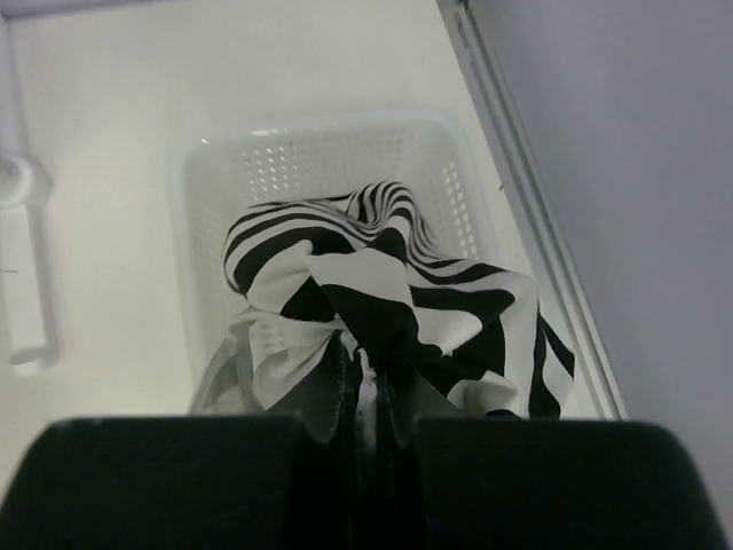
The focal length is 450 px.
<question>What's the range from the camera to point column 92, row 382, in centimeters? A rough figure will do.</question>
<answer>Roughly 42 cm.</answer>
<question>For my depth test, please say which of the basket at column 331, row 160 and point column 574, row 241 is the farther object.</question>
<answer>It's point column 574, row 241.</answer>
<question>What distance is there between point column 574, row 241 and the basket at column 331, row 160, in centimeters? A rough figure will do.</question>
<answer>Around 31 cm.</answer>
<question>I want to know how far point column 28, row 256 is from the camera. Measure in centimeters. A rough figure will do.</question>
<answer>Looks like 42 cm.</answer>
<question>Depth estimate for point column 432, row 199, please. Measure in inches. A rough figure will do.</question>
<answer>Estimated at 18 in.</answer>
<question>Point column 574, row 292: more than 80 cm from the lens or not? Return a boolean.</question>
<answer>False</answer>
